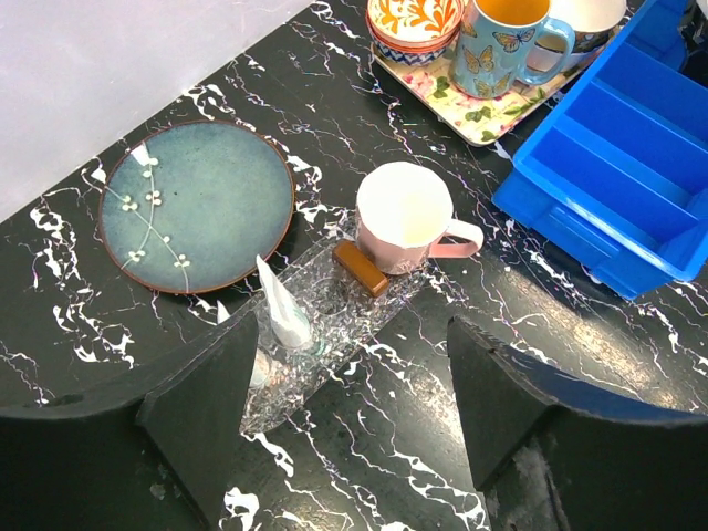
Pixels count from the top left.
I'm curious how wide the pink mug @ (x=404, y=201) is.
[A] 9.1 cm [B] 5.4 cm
[A]

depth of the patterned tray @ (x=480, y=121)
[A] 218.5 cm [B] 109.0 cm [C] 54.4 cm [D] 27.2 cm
[C]

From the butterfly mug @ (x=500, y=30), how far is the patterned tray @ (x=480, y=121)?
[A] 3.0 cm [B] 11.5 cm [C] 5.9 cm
[B]

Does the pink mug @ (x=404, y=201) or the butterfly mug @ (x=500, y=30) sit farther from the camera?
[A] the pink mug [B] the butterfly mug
[B]

